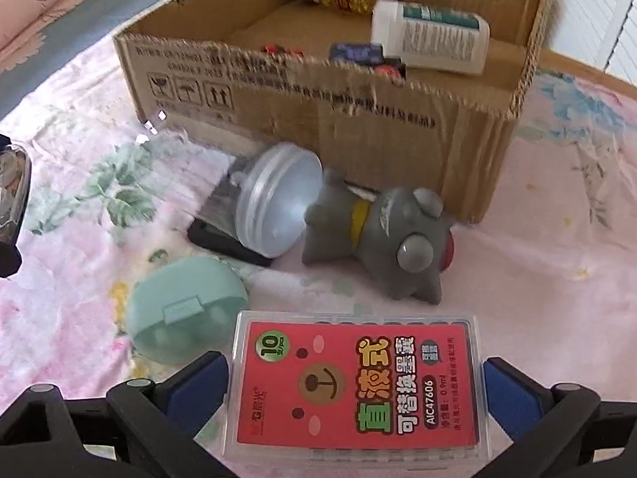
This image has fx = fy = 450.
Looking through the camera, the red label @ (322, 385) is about 132 millimeters away.
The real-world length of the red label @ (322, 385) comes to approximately 72 millimeters.
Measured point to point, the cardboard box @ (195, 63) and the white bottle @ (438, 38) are 164 millimeters apart.
